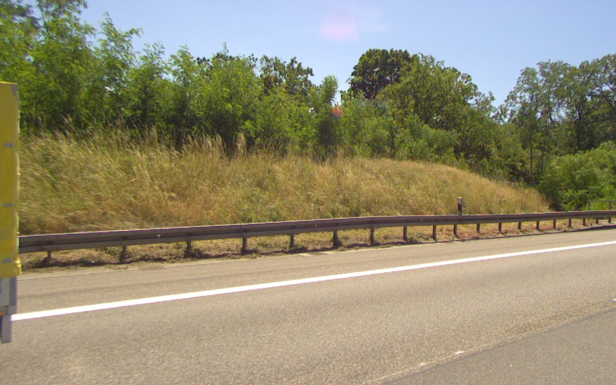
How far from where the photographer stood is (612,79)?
68.4 meters

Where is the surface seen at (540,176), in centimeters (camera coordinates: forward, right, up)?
(4482, 2177, 142)

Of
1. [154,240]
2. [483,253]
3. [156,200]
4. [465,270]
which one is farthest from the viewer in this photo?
[156,200]

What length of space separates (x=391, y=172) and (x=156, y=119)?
923 centimetres

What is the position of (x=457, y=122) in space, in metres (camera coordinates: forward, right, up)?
(31.84, 9.86, 4.46)

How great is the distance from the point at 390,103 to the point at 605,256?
24.0 m

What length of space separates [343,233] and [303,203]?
2.04 m

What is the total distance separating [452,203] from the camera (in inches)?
754

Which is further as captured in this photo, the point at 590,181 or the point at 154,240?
the point at 590,181

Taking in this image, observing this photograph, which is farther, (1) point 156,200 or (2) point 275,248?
(1) point 156,200

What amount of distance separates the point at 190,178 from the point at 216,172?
1.50 m

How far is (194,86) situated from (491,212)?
1272cm

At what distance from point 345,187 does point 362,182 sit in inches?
70.3

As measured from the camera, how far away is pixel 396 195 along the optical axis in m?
18.0

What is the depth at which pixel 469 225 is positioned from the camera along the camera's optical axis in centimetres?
1767

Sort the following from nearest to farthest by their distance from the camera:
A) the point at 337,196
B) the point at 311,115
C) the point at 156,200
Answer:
the point at 156,200 → the point at 337,196 → the point at 311,115

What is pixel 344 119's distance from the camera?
21.3m

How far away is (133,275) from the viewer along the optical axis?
8624 millimetres

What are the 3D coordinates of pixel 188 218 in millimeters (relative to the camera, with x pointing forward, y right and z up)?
(12801, -3080, -659)

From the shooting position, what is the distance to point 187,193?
44.9 feet

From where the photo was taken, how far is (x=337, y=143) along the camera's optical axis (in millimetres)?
20698

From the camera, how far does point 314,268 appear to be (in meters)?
9.36

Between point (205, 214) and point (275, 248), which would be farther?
point (205, 214)
